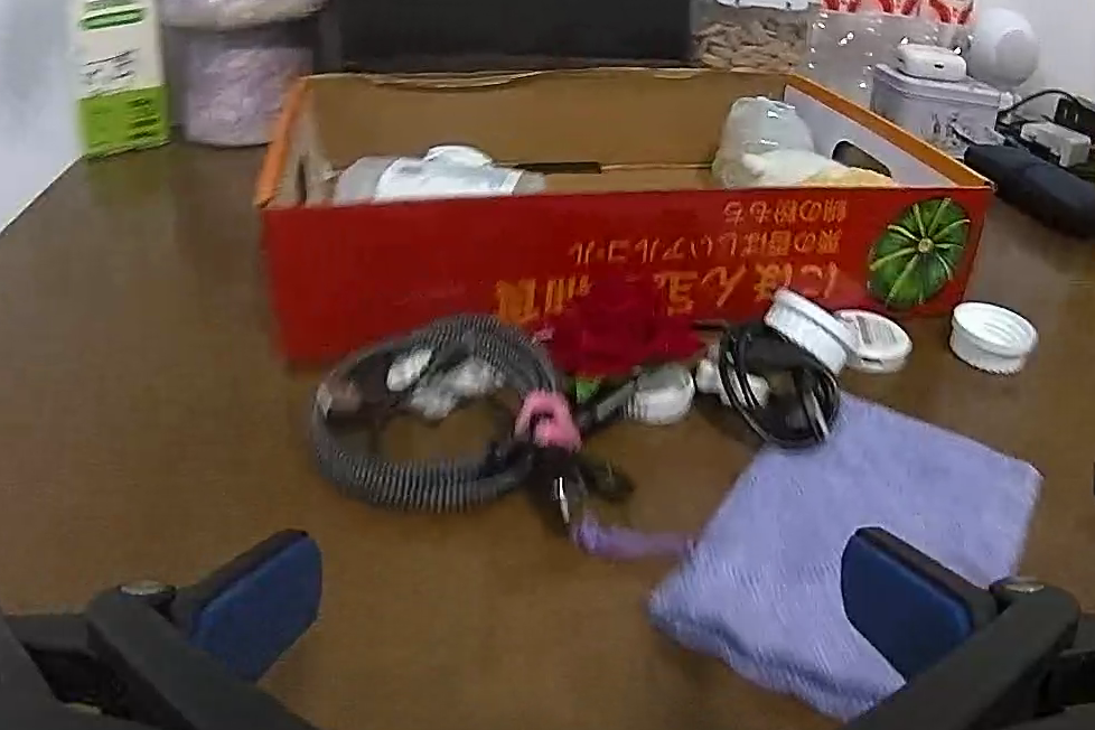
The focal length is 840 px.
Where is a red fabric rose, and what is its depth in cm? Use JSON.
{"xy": [611, 331], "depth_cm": 29.9}
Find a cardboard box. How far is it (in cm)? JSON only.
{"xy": [624, 144], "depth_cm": 54.5}
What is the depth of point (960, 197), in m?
0.357
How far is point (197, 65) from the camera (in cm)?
55.8
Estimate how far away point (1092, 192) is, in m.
0.531
